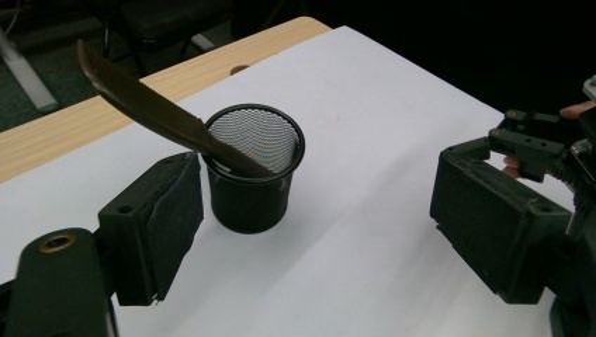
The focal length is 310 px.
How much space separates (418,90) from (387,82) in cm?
5.3

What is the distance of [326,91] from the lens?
47.0 centimetres

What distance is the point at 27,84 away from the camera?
1.20 m

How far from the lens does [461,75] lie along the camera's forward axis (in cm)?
112.6

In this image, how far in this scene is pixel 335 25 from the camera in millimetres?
1405

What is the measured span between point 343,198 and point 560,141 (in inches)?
7.95

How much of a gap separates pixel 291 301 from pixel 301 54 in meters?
0.40

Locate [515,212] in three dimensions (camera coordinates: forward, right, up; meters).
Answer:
(0.070, 0.050, -0.010)

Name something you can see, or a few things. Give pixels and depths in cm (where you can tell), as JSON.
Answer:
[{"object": "cup", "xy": [255, 177]}, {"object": "stick", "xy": [151, 107], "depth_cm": 19.4}]

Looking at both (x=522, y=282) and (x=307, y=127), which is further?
(x=307, y=127)

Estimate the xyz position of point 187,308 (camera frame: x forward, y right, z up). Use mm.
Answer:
(264, -96, -122)

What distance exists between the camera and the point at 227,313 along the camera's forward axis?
0.27 metres

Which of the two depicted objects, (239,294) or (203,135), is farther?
(239,294)

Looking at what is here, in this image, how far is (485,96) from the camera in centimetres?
110.8

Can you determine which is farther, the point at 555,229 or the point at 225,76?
the point at 225,76

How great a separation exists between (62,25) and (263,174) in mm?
1851

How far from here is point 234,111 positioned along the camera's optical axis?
281 millimetres

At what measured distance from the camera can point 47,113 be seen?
3.845 ft
